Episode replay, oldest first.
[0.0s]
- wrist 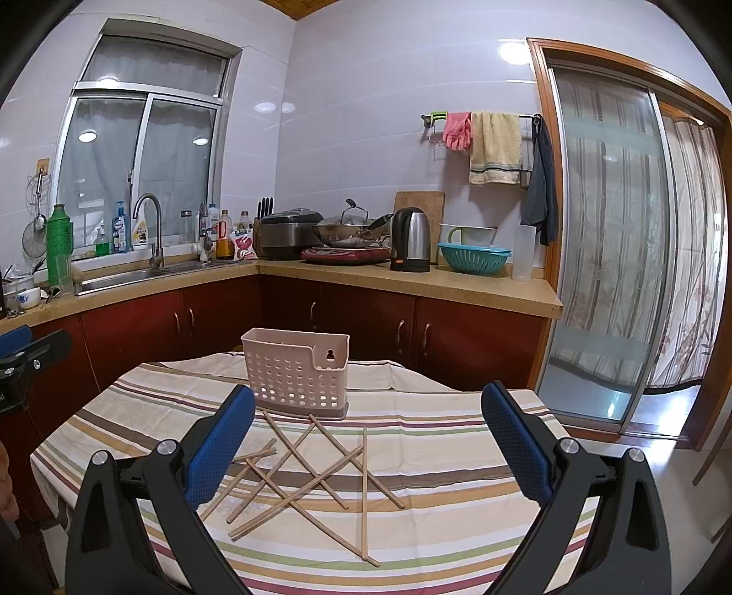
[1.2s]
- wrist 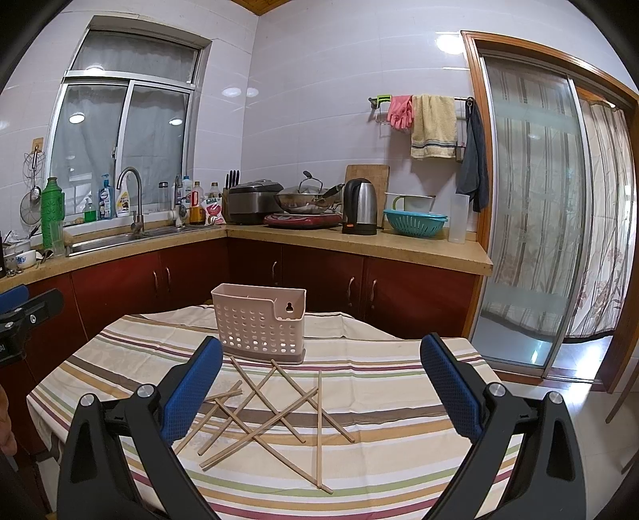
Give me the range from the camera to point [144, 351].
44.2 cm
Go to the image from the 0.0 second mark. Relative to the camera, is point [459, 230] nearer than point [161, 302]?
no
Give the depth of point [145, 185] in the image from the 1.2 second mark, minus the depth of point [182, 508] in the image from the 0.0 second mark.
128.4 cm
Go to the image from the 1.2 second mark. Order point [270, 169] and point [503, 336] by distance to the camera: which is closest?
point [503, 336]
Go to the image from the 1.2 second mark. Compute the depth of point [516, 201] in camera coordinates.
103.7 cm
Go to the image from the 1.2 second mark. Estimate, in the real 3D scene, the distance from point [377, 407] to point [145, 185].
183.9 cm
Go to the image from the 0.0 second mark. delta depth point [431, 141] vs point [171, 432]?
83.2 cm
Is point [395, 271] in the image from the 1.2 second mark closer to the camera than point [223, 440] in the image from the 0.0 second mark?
no
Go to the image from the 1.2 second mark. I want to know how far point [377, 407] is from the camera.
35.4 cm
